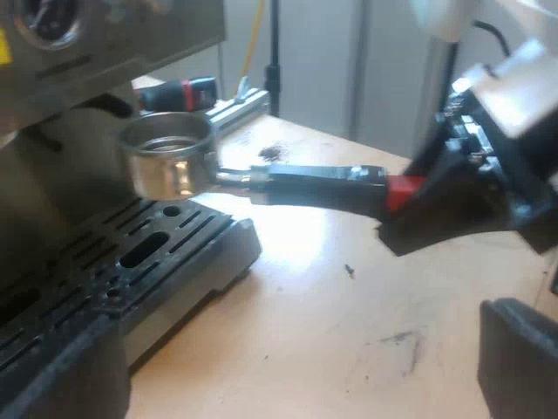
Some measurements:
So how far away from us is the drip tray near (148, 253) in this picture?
0.479 metres
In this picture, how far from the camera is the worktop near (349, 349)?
0.463 metres
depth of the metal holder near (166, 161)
0.303 metres
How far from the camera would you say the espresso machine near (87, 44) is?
0.325 metres
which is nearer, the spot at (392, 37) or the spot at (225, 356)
the spot at (225, 356)
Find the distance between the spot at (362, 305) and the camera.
0.507 metres
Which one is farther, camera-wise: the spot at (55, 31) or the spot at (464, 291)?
the spot at (464, 291)
